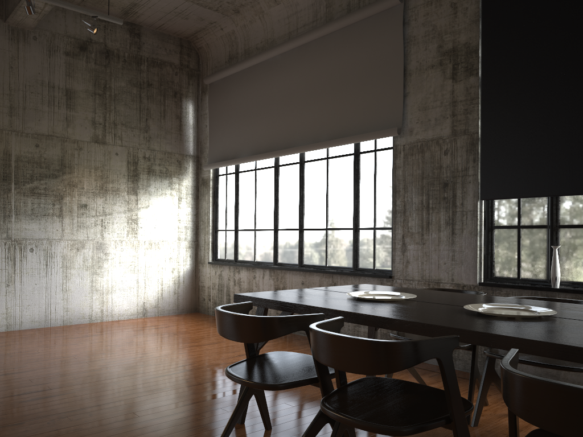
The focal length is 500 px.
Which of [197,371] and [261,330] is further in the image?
[197,371]

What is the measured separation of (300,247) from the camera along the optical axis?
7.74m

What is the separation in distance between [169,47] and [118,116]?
174 cm

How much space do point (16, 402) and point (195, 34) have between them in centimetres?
732

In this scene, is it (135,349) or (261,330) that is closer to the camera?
(261,330)

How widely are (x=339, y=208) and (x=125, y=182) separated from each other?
4.02 meters

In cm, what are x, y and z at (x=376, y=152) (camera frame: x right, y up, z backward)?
(113, 109, -669)

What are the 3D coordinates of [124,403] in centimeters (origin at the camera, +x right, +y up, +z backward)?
(-145, -146, -438)

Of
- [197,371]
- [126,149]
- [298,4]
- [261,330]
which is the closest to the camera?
[261,330]

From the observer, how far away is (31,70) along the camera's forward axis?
310 inches

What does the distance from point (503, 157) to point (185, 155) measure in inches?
241

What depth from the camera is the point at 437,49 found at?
19.3 ft

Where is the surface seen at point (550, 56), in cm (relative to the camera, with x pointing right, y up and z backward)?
(255, 176, -496)

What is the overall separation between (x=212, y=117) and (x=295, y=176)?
2558 mm

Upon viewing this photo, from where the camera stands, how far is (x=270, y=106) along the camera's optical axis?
8172 millimetres

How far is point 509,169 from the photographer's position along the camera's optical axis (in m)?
5.25

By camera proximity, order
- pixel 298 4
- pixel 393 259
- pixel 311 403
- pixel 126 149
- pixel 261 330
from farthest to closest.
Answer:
pixel 126 149 > pixel 298 4 > pixel 393 259 > pixel 311 403 > pixel 261 330

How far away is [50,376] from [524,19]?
20.0 ft

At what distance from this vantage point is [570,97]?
481 centimetres

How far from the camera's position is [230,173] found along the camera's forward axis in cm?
922

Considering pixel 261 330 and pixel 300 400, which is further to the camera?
pixel 300 400

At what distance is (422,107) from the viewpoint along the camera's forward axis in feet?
19.8

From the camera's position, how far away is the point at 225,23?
8854mm
